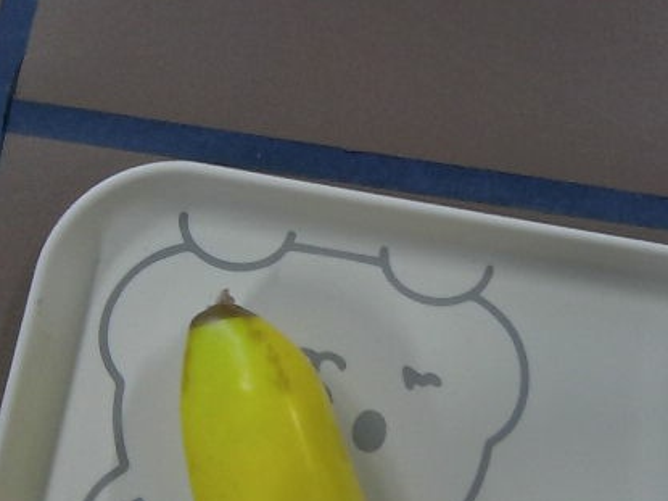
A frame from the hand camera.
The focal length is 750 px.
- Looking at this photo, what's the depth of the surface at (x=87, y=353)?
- 19.9 centimeters
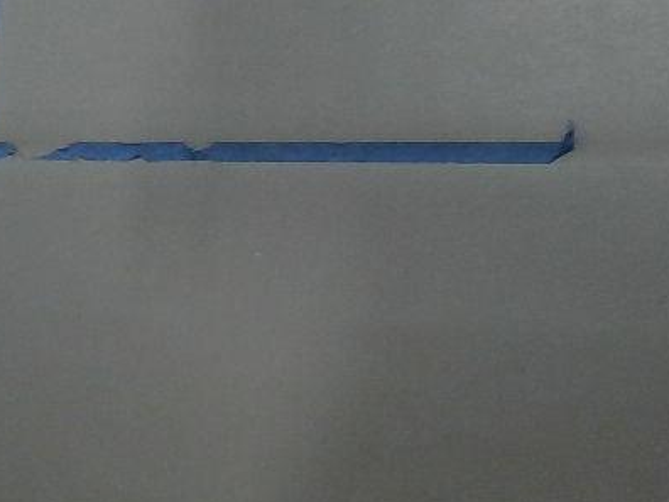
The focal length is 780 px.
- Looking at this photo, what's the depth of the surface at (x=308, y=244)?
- 37.2 centimeters
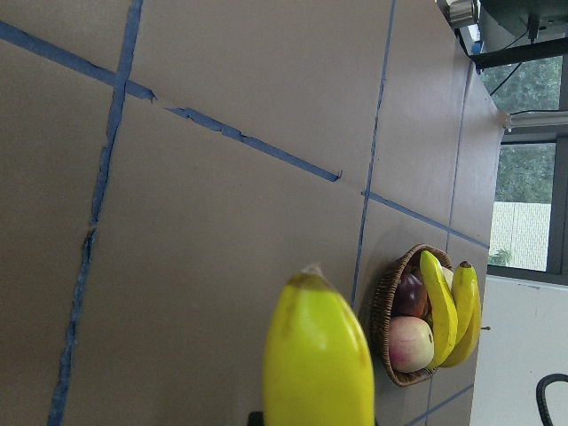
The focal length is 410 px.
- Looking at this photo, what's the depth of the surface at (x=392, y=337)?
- 60.0 centimeters
